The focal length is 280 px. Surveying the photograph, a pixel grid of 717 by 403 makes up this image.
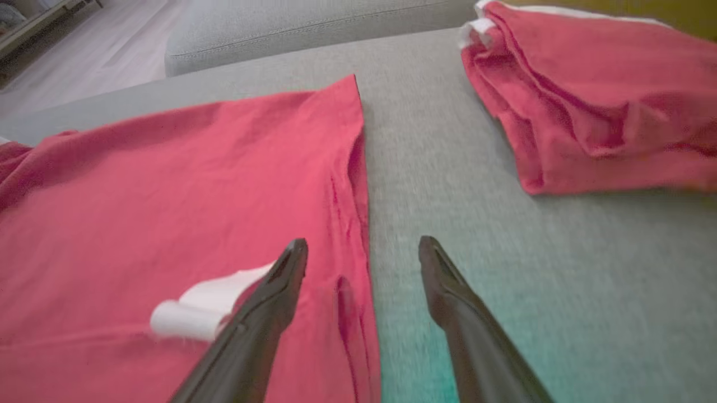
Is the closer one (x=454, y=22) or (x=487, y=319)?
(x=487, y=319)

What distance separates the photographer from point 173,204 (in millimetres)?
153

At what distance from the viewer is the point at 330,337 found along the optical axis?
0.101m

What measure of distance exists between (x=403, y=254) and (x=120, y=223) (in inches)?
6.06

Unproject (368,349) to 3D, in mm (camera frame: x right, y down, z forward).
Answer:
(4, 49, 107)

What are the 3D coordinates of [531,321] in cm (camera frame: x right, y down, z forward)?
(6.9, 3.9, 10.9)

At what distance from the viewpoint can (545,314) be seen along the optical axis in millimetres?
110

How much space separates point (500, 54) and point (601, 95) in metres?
0.072

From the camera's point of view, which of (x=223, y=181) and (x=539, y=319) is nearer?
(x=539, y=319)

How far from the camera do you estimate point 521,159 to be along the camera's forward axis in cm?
13.7

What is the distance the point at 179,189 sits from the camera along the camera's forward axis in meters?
0.160

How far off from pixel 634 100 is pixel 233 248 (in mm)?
185

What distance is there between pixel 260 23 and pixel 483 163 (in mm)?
429

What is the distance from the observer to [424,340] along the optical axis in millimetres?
110

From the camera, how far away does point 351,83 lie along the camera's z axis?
18.2 centimetres

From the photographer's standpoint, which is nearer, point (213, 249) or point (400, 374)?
point (400, 374)

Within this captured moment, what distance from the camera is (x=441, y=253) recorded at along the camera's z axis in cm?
9.4
